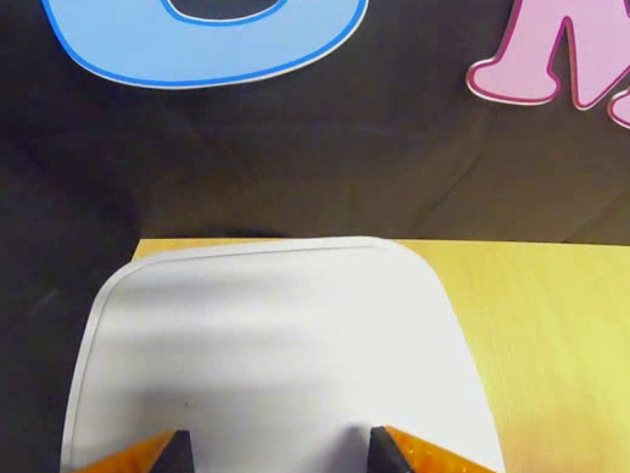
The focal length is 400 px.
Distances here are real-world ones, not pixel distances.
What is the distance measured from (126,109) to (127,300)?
0.848 feet

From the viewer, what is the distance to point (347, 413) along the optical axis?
6.59 inches

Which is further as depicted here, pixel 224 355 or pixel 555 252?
pixel 555 252

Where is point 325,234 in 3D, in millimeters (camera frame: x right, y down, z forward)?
(17, -4, 611)

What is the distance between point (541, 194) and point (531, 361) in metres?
0.28

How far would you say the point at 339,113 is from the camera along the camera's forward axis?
1.318ft

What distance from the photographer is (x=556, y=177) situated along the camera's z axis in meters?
0.49

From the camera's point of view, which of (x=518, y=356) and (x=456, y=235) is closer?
(x=518, y=356)

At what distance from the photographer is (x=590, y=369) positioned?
0.47 meters

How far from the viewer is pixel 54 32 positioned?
0.26 m

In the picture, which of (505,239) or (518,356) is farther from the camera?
(505,239)

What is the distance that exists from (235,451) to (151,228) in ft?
1.57

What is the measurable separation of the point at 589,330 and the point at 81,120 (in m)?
0.81

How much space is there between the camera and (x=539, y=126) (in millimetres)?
407

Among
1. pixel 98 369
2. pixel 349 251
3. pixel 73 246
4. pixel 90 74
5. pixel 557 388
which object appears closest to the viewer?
pixel 98 369

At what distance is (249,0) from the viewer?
0.28m

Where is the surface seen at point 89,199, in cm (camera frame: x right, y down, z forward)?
(-30.9, -6.7, 47.5)

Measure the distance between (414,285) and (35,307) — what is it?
2.321 feet

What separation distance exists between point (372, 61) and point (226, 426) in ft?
1.20

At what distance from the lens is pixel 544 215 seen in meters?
0.57

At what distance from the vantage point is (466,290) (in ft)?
1.92

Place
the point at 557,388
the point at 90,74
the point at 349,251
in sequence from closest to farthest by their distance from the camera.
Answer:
1. the point at 349,251
2. the point at 90,74
3. the point at 557,388

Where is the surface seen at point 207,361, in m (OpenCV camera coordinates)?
(-0.057, 0.075, 0.191)
